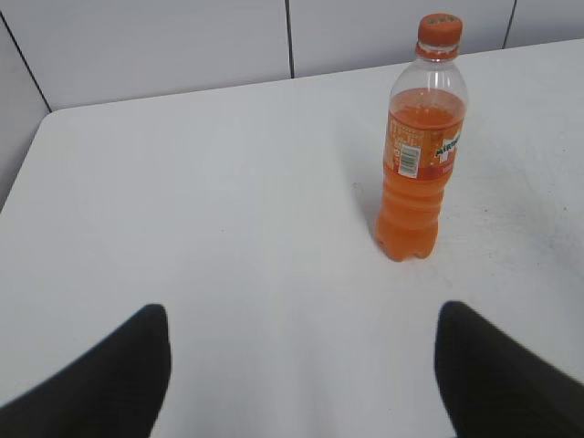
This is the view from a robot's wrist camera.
The spot at (224, 197) appears at a camera distance of 54.2 cm.
The spot at (276, 331) appears at a camera distance of 40.5 cm.
The spot at (161, 139) appears at a camera distance of 64.3 cm.
The spot at (265, 326) appears at a camera distance of 41.0 cm.
